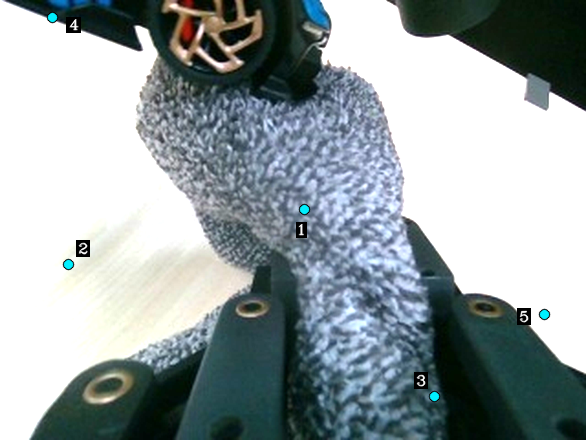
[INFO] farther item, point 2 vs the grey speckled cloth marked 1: point 2
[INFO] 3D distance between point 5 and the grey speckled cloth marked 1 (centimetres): 17
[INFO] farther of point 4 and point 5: point 5
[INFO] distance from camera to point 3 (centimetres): 6
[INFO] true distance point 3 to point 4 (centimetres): 9
